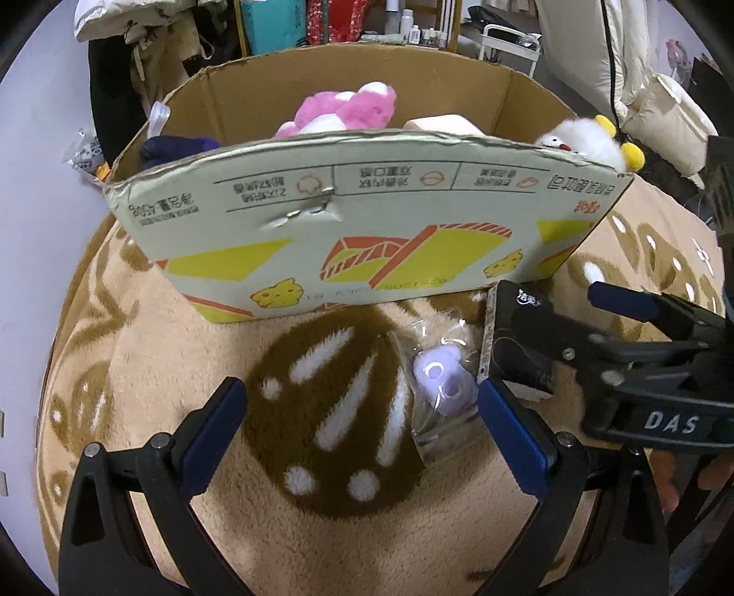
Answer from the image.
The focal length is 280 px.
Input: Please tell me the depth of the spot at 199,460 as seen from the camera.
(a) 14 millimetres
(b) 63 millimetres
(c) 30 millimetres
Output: b
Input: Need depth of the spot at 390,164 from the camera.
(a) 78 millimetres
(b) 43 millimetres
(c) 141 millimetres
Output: a
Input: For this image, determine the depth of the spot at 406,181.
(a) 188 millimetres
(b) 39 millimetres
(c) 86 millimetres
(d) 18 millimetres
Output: c
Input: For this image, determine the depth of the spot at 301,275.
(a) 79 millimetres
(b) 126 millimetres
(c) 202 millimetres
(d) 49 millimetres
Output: b
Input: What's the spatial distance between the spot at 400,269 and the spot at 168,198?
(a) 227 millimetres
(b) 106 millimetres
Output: b
